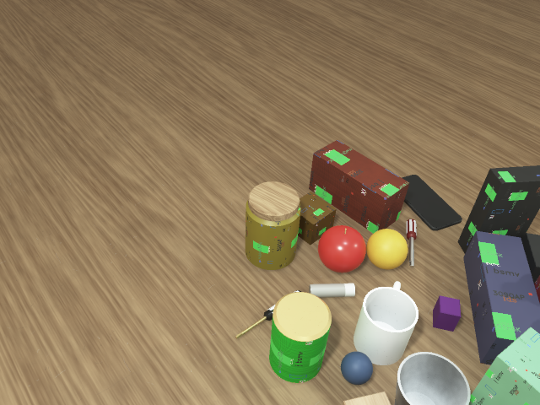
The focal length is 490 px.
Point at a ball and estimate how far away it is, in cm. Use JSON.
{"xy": [356, 368], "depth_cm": 63.6}
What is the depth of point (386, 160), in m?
1.04
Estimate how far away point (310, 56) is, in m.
1.40
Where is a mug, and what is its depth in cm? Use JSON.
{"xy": [390, 316], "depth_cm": 71.9}
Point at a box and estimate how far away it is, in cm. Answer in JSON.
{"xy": [315, 218], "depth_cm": 82.6}
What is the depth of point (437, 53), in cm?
145.1
